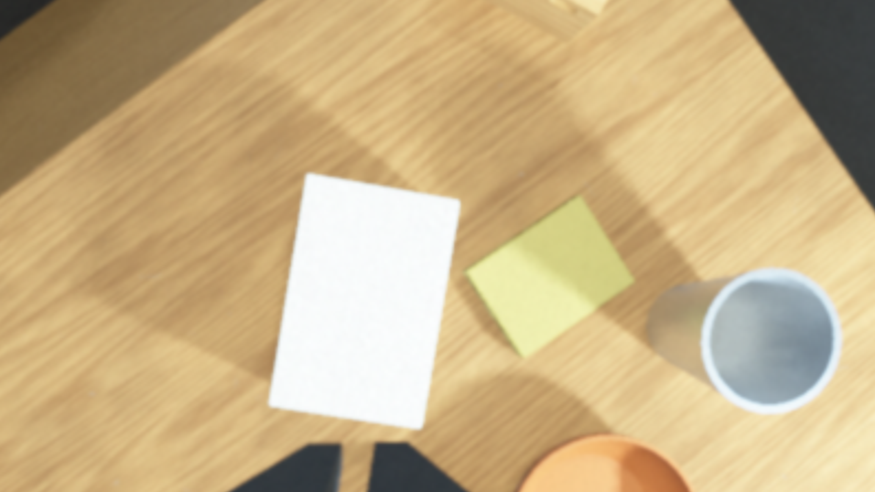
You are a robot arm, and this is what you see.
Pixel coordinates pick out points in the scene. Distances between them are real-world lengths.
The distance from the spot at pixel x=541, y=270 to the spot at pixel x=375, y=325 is 10.6 centimetres.
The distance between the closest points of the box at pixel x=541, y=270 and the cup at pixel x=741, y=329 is 1.9 centimetres.
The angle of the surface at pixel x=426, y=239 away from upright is 90°.
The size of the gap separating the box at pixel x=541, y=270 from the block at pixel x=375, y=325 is 1.6 centimetres.
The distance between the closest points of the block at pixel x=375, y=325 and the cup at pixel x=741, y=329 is 12.0 centimetres.
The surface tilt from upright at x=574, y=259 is 90°.
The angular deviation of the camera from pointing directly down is 7°.
